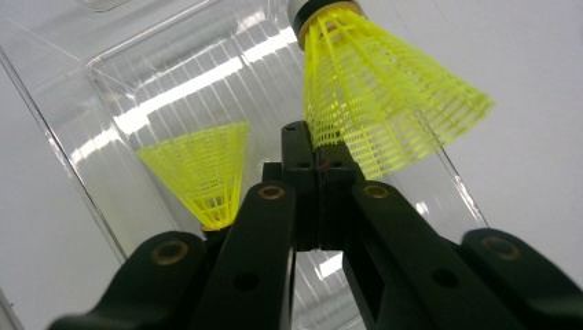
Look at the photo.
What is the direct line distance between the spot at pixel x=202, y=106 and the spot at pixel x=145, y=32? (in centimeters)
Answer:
It comes to 7 centimeters.
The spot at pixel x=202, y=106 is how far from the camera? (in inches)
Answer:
It's roughly 8 inches from the lens.
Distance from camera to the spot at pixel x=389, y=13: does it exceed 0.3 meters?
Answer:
No
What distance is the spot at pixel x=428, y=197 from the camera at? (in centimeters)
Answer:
About 22 centimeters from the camera.
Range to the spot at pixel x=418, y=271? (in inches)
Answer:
The camera is 2 inches from the spot at pixel x=418, y=271.
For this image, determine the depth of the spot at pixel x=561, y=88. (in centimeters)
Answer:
Estimated at 23 centimeters.
